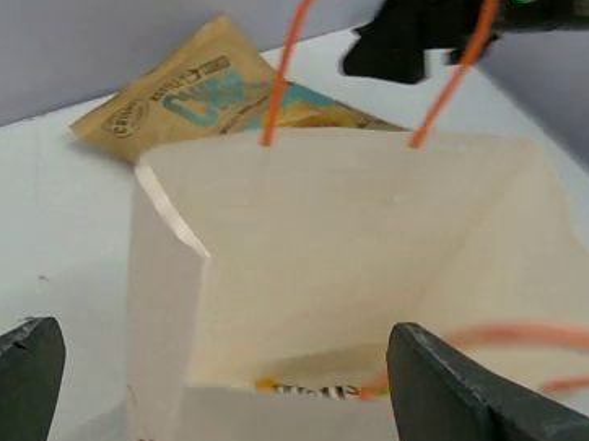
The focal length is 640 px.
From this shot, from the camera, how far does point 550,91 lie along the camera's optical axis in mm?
821

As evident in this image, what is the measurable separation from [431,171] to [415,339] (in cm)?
20.6

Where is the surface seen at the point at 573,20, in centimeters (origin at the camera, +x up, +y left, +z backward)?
(12.9, -18.0, -43.5)

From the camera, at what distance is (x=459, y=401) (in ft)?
0.325

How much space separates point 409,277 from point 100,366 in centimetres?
24.6

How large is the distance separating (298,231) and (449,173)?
8.4cm

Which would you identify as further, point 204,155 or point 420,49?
point 420,49

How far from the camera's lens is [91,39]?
0.599 metres

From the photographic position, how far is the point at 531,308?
12.44 inches

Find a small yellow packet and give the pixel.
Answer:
[306, 388]

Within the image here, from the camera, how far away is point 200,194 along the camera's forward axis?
0.967 feet

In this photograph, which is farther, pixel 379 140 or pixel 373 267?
pixel 373 267

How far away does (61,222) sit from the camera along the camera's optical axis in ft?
1.796

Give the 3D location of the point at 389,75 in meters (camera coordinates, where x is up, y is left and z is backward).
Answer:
(0.108, -0.071, -0.496)

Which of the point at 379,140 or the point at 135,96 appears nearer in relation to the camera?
the point at 379,140

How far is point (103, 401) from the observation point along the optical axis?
462mm

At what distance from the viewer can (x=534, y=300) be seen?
0.315 m

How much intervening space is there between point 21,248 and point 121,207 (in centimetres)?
9.5
